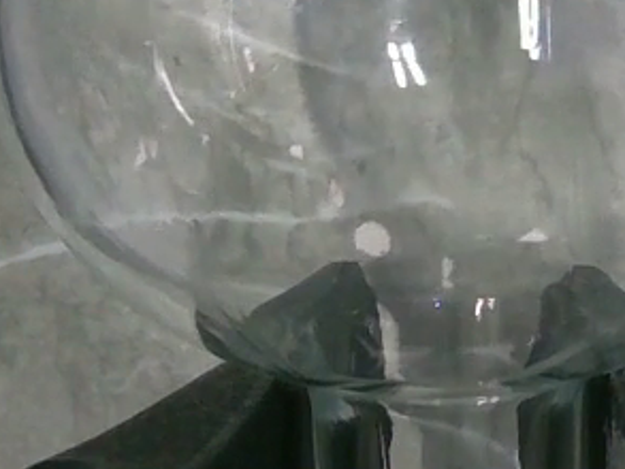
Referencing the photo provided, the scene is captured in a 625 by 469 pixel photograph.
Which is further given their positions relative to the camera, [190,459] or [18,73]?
[18,73]

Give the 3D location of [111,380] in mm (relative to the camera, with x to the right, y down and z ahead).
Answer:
(-34, 26, 176)

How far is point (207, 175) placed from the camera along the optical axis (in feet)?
0.528

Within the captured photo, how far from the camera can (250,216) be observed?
0.526ft

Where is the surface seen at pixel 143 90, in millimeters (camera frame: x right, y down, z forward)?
(-27, -24, 161)

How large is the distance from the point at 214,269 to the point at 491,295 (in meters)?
0.048

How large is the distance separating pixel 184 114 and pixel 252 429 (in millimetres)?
81

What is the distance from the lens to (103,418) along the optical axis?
178mm

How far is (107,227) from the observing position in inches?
6.60

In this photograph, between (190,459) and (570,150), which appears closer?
(190,459)

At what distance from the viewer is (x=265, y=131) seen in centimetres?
15.6

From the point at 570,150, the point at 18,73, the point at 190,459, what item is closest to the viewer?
the point at 190,459

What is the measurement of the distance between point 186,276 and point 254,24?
1.75 inches

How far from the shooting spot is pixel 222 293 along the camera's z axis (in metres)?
0.165

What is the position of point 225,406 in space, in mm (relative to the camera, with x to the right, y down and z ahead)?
(-8, 17, 95)

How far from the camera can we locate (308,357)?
111mm

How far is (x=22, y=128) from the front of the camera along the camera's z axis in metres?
0.169

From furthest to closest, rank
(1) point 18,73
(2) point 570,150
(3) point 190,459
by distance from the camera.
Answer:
(1) point 18,73
(2) point 570,150
(3) point 190,459

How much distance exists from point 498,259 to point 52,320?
8.0cm

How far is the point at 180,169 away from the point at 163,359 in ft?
0.114

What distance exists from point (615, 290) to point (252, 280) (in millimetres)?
62

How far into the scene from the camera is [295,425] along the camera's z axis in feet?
0.333
